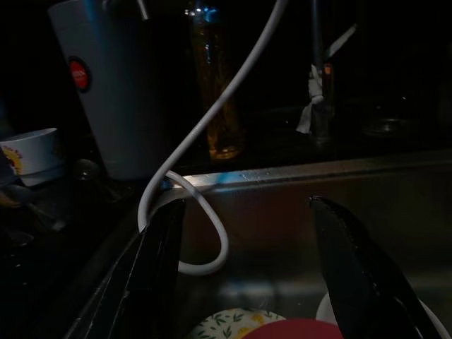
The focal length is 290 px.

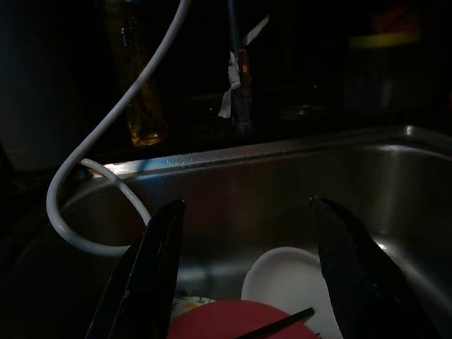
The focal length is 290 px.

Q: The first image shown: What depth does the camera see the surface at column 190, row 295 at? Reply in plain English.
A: As far as I can tell, the surface at column 190, row 295 is 0.429 m from the camera.
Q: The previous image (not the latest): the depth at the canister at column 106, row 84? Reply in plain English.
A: The canister at column 106, row 84 is at a depth of 0.375 m.
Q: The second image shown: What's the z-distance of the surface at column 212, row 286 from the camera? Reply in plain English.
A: In camera coordinates, the surface at column 212, row 286 has a depth of 0.436 m.
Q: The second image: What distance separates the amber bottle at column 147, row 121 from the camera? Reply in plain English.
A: From the lens, the amber bottle at column 147, row 121 is about 0.438 m away.
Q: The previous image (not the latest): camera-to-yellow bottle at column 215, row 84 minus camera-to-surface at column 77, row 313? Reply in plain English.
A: The yellow bottle at column 215, row 84 sits deeper in the scene than the surface at column 77, row 313, by 0.183 m.
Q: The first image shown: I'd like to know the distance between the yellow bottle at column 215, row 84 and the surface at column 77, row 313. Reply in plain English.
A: Measured point to point, the yellow bottle at column 215, row 84 and the surface at column 77, row 313 are 0.321 m apart.
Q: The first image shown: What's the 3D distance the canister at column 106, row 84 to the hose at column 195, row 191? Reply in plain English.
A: The direct distance between the canister at column 106, row 84 and the hose at column 195, row 191 works out to 0.187 m.
